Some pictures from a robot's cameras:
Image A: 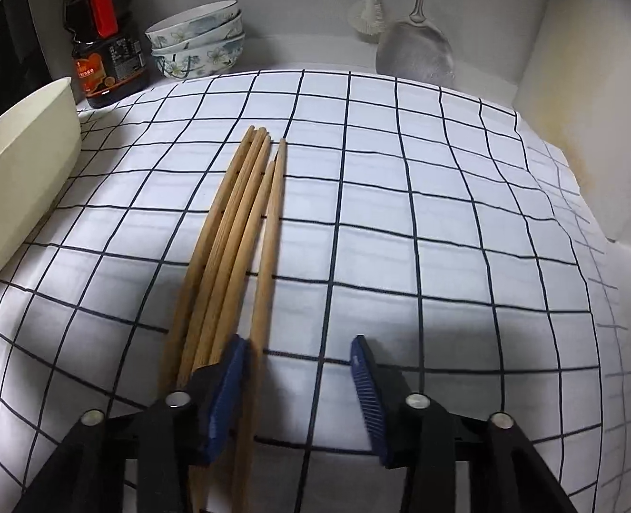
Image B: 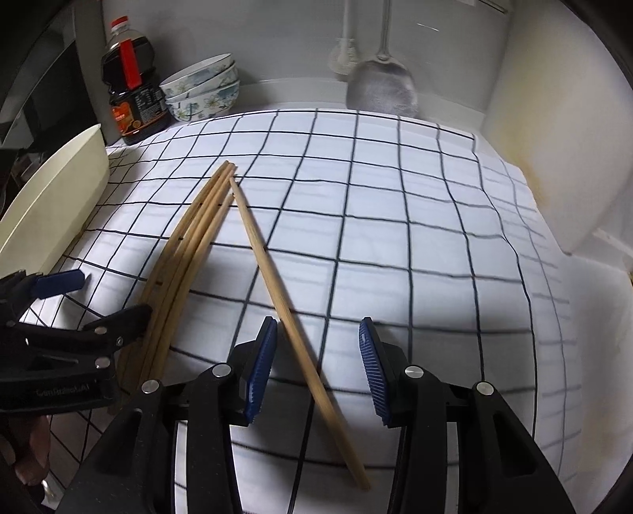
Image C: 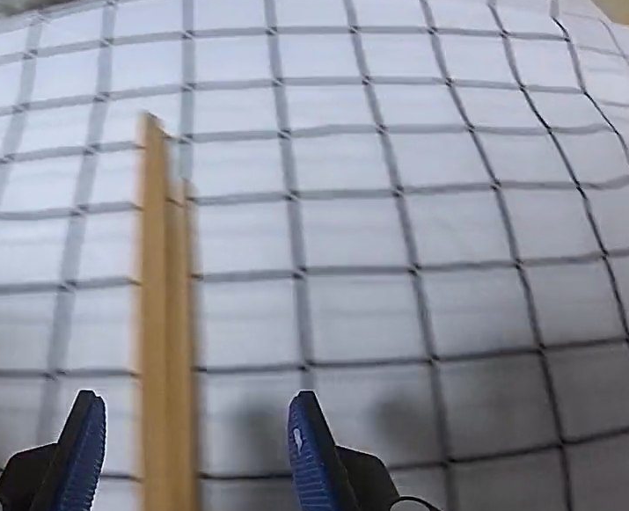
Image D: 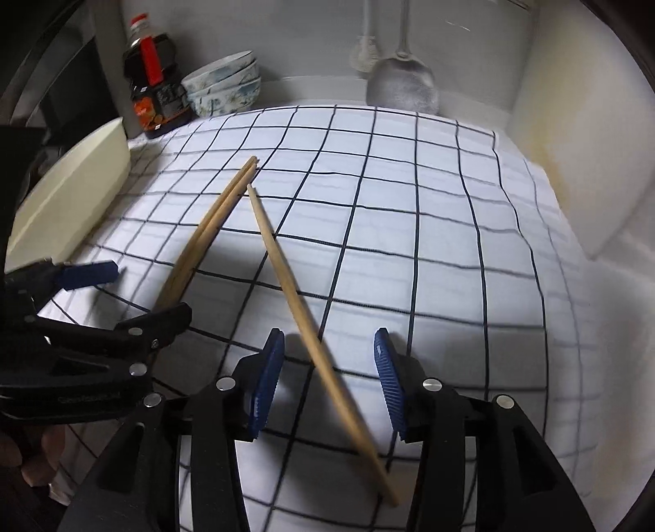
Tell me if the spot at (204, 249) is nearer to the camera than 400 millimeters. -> Yes
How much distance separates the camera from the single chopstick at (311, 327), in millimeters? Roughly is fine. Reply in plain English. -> Looks like 132 millimeters.
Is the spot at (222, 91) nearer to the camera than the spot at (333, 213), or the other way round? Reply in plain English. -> The nearer one is the spot at (333, 213).
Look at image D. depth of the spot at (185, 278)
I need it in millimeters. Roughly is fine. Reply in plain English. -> Its depth is about 149 millimeters.
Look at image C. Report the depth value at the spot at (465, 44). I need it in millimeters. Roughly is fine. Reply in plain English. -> Around 298 millimeters.
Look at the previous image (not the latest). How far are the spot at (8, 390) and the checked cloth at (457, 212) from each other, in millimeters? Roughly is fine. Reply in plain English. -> It's about 199 millimeters.
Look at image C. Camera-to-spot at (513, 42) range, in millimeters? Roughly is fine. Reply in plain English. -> 301 millimeters.
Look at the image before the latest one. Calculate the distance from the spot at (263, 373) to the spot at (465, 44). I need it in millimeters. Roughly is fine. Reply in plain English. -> approx 227 millimeters
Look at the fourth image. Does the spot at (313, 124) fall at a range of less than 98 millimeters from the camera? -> No
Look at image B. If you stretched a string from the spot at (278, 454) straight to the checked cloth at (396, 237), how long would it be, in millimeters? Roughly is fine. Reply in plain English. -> Just about 150 millimeters.
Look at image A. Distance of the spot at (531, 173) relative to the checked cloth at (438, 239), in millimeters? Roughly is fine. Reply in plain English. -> Approximately 173 millimeters.
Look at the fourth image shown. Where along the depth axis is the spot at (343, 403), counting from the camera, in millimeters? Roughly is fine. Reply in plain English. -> I'd estimate 110 millimeters.
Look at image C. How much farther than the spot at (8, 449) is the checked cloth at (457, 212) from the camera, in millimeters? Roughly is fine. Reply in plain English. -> Around 71 millimeters, I think.
